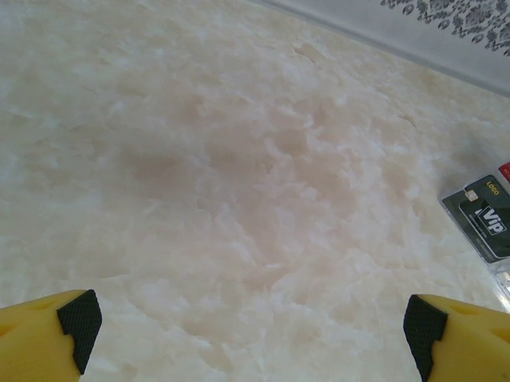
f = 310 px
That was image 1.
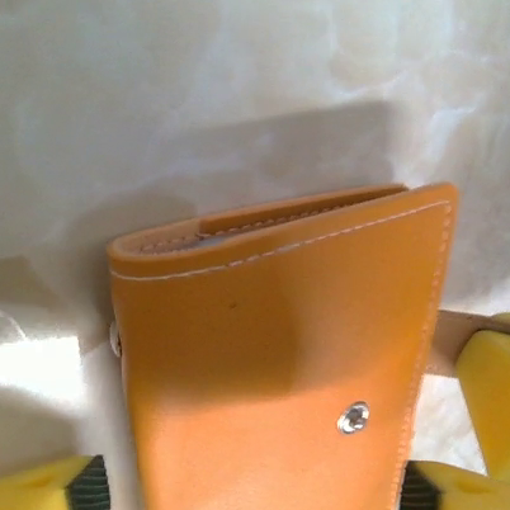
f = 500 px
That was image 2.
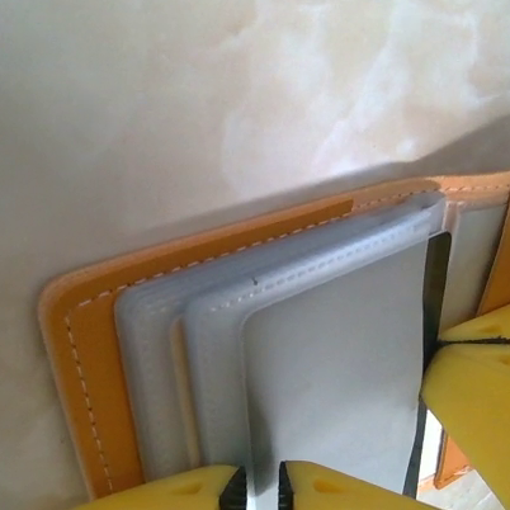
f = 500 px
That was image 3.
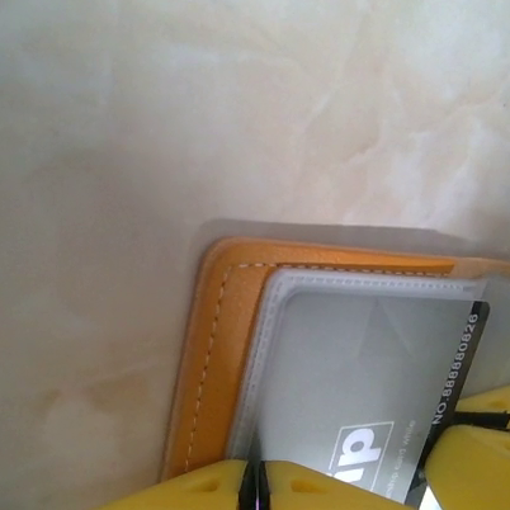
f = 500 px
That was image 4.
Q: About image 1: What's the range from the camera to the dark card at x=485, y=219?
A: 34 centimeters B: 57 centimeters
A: A
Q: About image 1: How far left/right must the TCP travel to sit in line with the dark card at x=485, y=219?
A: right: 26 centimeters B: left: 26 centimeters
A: A
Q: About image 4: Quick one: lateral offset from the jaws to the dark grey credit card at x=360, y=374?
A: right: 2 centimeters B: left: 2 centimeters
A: A
